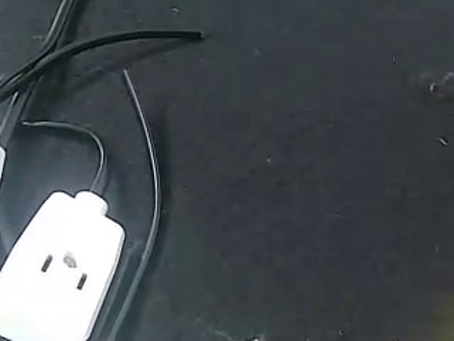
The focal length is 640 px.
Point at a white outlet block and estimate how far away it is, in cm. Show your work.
Position in the image: (50, 275)
Endpoints: (12, 248), (106, 295)
Size in pixels = sqrt((106 - 12)^2 + (295 - 248)^2) = 105 px
Physical size ≈ 3.2 cm
Depth = focal length * physical size / size in pixels = 640 * 3.2 / 105 = 19.5 cm
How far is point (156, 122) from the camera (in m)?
0.283
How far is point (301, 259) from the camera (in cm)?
24.0
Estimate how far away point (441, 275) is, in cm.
23.6
